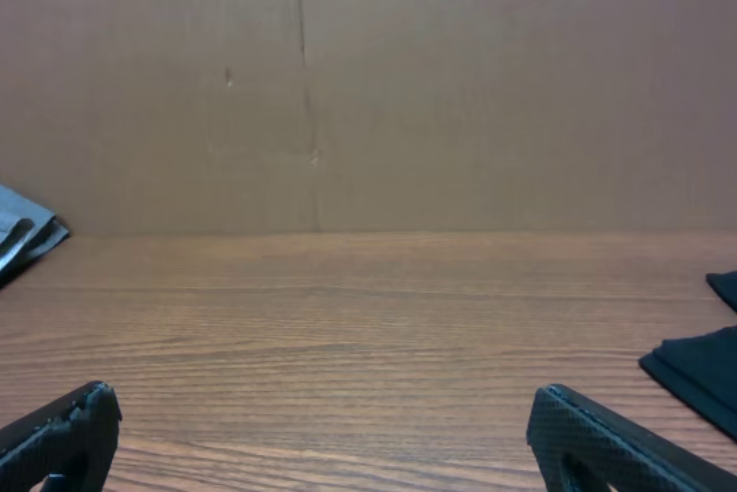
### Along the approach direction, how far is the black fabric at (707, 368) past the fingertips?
19.8 cm

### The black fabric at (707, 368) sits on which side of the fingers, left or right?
right

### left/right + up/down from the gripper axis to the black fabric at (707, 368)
right: 29.4 cm, down: 15.6 cm

